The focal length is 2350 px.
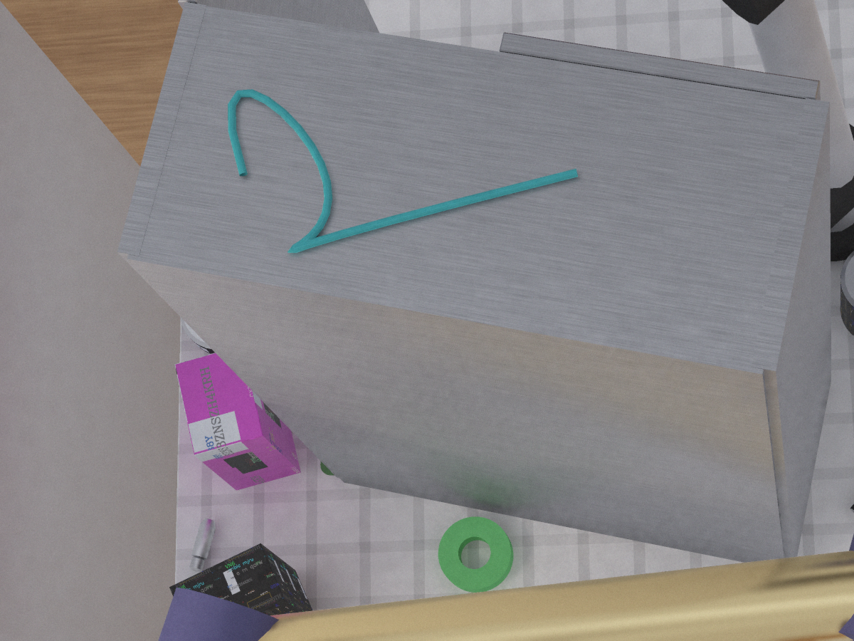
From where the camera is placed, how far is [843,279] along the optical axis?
220.9cm

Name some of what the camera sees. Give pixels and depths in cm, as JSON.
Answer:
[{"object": "plug", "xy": [202, 544], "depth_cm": 234.0}]

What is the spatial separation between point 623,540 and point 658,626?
0.38m

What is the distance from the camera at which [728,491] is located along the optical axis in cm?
194.1

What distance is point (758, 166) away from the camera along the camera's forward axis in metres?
1.57

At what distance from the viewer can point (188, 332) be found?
93.89 inches

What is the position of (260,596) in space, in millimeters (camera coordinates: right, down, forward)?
(-155, 256, 2176)

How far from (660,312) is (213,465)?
0.80 m

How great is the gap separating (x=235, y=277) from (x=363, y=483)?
0.75 metres

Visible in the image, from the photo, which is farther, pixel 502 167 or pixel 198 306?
pixel 198 306

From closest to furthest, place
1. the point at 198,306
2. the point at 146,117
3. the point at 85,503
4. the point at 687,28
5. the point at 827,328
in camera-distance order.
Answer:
the point at 198,306 < the point at 827,328 < the point at 687,28 < the point at 85,503 < the point at 146,117

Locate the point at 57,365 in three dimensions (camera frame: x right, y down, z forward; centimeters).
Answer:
(-41.6, 5.1, 264.1)

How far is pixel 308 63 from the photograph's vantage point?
1648 millimetres

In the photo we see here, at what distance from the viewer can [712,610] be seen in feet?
6.25

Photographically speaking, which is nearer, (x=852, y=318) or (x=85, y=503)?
(x=852, y=318)

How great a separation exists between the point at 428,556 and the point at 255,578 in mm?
209

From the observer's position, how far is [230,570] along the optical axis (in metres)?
2.19

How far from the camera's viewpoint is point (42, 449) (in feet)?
8.45
